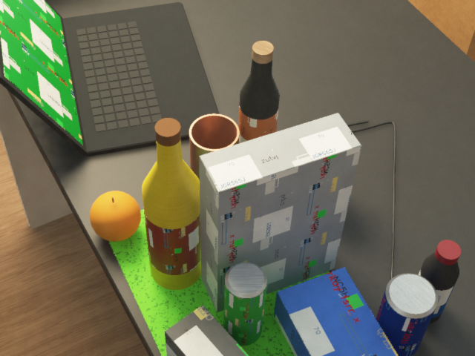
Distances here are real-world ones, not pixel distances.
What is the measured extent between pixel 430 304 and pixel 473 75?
59.2 centimetres

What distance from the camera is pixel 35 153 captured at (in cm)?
181.7

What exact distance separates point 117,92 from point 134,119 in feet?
0.234

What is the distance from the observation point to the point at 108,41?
1.443 meters

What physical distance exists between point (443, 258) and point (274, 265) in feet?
0.735

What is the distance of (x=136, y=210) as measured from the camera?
1150mm

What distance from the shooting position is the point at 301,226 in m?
1.026

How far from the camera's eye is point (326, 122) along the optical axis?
3.166ft

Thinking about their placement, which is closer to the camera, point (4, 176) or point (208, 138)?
point (208, 138)

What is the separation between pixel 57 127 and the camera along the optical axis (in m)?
1.214

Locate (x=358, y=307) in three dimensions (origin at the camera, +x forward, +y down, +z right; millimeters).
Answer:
(1043, 171, 159)

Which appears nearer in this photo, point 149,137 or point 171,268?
point 171,268

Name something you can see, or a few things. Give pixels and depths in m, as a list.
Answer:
- laptop (104, 72): 1.391 m
- box (277, 204): 0.962 m

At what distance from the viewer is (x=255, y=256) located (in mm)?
1035

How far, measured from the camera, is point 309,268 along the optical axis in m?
1.121

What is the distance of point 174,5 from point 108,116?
0.310m

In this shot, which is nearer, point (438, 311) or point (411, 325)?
point (411, 325)

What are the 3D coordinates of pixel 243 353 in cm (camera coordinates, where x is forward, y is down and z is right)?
(98.7, 22.0, 0.7)
